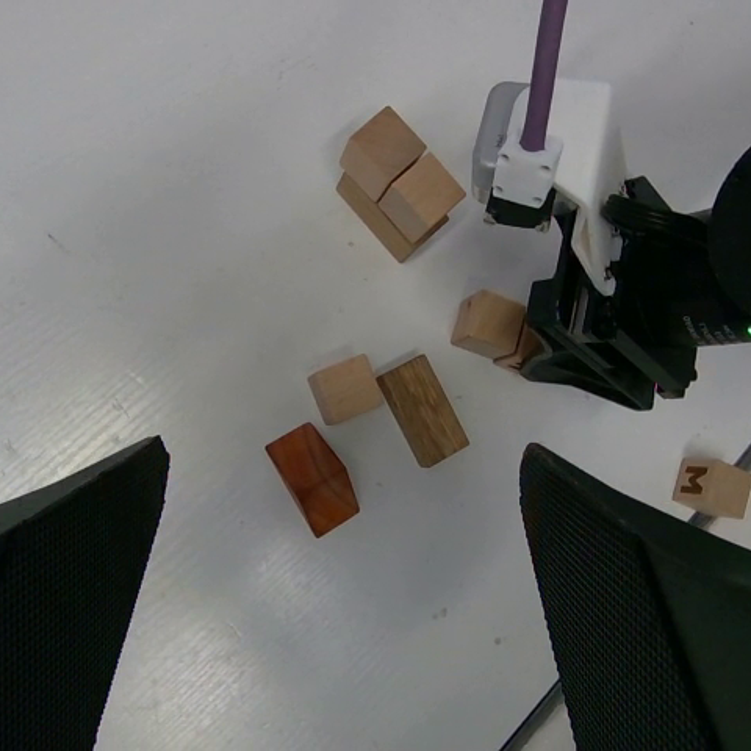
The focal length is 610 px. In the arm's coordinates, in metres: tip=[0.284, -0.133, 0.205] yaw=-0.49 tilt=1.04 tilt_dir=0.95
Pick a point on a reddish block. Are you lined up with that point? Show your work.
Reddish block: pixel (312, 481)
Going straight down, the gripper lands at: (276, 458)
Gap right in the image ≈ 0.019 m
Gap up in the image ≈ -0.012 m
Image right, in the arm's axes = (cos(yaw), sin(yaw)) = (cos(-0.49), sin(-0.49)) = (0.882, -0.471)
Image up, in the arm's axes = (-sin(yaw), cos(yaw)) = (0.471, 0.882)
Move = gap right × image right + gap up × image up = 0.019 × (0.882, -0.471) + (-0.012) × (0.471, 0.882) = (0.011, -0.020) m
Target = tip + move = (0.284, -0.133) + (0.011, -0.020) = (0.295, -0.153) m
Length of the move = √(0.011² + (-0.020)²) = 0.023 m
Lined up (within 0.02 m)? 0.023 ≥ 0.02, so no
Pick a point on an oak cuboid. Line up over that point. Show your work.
Oak cuboid: pixel (424, 410)
Going straight down, the gripper lands at: (276, 458)
Gap right in the image ≈ 0.083 m
Gap up in the image ≈ 0.029 m
Image right, in the arm's axes = (cos(yaw), sin(yaw)) = (cos(-0.49), sin(-0.49)) = (0.882, -0.471)
Image up, in the arm's axes = (-sin(yaw), cos(yaw)) = (0.471, 0.882)
Move = gap right × image right + gap up × image up = 0.083 × (0.882, -0.471) + 0.029 × (0.471, 0.882) = (0.087, -0.014) m
Target = tip + move = (0.284, -0.133) + (0.087, -0.014) = (0.371, -0.147) m
Length of the move = √(0.087² + (-0.014)²) = 0.088 m
Lined up before moving (within 0.02 m)? 0.088 ≥ 0.02, so no
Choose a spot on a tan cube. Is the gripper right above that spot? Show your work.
Tan cube: pixel (346, 390)
Going straight down, the gripper lands at: (276, 458)
Gap right in the image ≈ 0.035 m
Gap up in the image ≈ 0.037 m
Image right, in the arm's axes = (cos(yaw), sin(yaw)) = (cos(-0.49), sin(-0.49)) = (0.882, -0.471)
Image up, in the arm's axes = (-sin(yaw), cos(yaw)) = (0.471, 0.882)
Move = gap right × image right + gap up × image up = 0.035 × (0.882, -0.471) + 0.037 × (0.471, 0.882) = (0.048, 0.016) m
Target = tip + move = (0.284, -0.133) + (0.048, 0.016) = (0.332, -0.117) m
Length of the move = √(0.048² + 0.016²) = 0.051 m
Lined up (within 0.02 m)? 0.051 ≥ 0.02, so no
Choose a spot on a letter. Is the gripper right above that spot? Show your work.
Letter: pixel (711, 487)
Going straight down, the gripper lands at: (276, 458)
Gap right in the image ≈ 0.270 m
Gap up in the image ≈ -0.013 m
Image right, in the arm's axes = (cos(yaw), sin(yaw)) = (cos(-0.49), sin(-0.49)) = (0.882, -0.471)
Image up, in the arm's axes = (-sin(yaw), cos(yaw)) = (0.471, 0.882)
Move = gap right × image right + gap up × image up = 0.270 × (0.882, -0.471) + (-0.013) × (0.471, 0.882) = (0.232, -0.139) m
Target = tip + move = (0.284, -0.133) + (0.232, -0.139) = (0.516, -0.272) m
Length of the move = √(0.232² + (-0.139)²) = 0.270 m
Lined up (within 0.02 m)? 0.270 ≥ 0.02, so no
